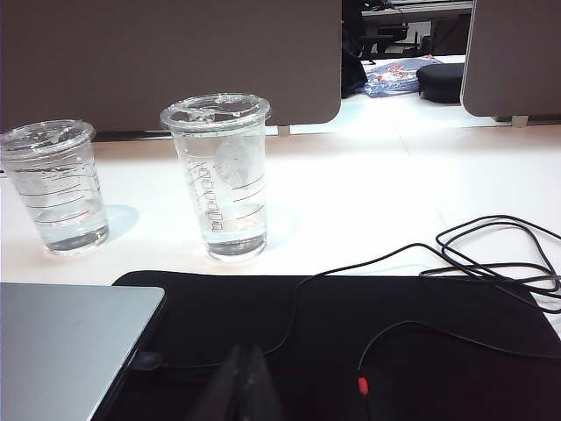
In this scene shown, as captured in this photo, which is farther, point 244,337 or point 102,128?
point 102,128

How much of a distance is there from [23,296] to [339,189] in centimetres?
36.2

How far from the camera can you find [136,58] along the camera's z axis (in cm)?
64.8

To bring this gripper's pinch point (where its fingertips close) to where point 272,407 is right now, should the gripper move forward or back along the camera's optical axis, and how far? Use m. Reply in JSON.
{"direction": "back", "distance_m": 0.018}

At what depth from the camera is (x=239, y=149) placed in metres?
0.338

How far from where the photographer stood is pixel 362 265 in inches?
14.89

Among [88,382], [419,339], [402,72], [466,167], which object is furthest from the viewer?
[402,72]

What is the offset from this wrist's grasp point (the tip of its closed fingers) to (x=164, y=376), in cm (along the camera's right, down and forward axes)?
(-7.3, 7.7, 17.6)

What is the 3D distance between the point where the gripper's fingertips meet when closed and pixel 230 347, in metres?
0.208

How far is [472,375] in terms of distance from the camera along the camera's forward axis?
260mm

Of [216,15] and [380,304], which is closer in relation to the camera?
[380,304]

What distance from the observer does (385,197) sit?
19.63 inches

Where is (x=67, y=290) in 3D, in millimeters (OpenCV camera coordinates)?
(-181, 68, 332)

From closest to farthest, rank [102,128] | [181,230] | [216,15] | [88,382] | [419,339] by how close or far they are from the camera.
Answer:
[88,382] < [419,339] < [181,230] < [216,15] < [102,128]

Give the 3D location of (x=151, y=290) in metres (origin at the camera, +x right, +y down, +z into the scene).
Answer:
(-0.109, 0.066, 0.325)

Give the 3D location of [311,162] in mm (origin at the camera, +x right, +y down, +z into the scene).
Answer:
(40, -71, 611)

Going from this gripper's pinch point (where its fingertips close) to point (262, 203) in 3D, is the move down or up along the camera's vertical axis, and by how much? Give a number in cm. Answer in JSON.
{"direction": "up", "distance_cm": 4.2}

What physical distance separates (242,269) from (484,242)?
24.3 centimetres

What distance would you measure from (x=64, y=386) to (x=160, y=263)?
16.3cm

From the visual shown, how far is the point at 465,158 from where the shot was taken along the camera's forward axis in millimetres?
589

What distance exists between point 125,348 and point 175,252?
0.154 m

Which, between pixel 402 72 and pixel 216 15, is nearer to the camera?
pixel 216 15

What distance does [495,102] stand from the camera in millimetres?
666

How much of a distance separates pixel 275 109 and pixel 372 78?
0.375 meters

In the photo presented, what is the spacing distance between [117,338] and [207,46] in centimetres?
49.4

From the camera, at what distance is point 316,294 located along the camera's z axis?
338 mm

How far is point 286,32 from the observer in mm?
617
